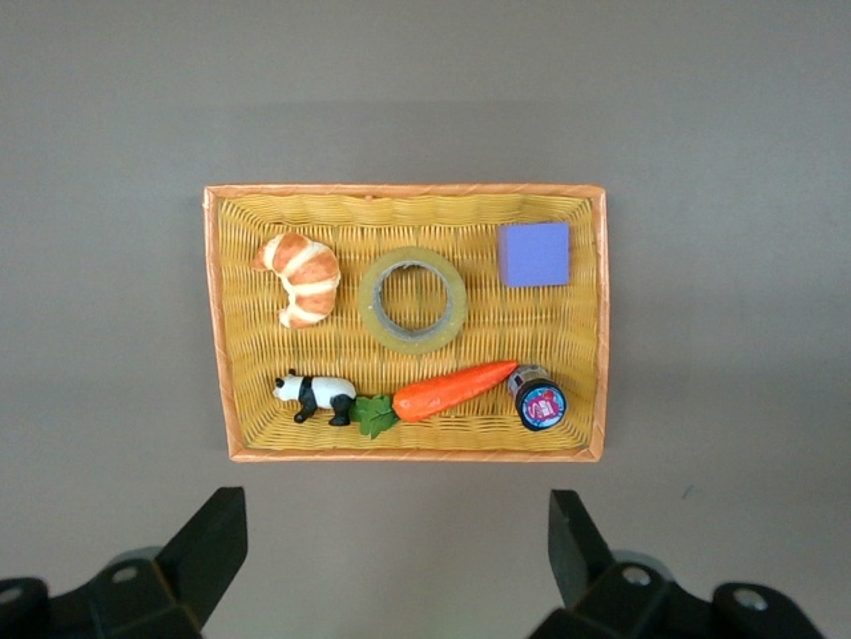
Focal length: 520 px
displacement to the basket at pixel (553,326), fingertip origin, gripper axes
right: 149 millimeters; up: 24 millimeters; forward: 419 millimeters
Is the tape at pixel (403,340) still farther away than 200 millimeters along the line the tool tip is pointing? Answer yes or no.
yes
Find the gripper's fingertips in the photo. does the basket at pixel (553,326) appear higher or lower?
higher
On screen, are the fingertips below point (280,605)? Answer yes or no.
no
